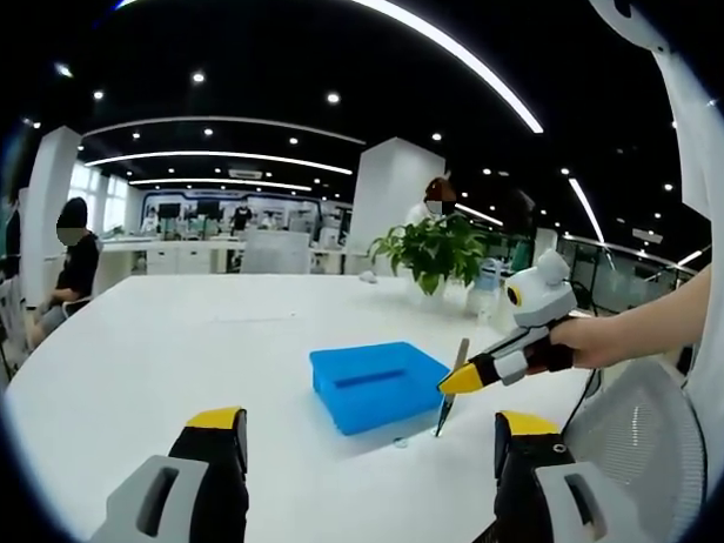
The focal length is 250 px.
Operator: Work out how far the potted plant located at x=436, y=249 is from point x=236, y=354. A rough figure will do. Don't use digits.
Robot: Fifty-nine centimetres
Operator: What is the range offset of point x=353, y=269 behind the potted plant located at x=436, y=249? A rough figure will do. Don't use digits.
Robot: Two hundred forty-eight centimetres
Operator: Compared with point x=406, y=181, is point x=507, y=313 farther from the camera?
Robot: No
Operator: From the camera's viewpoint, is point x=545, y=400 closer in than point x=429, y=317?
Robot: Yes
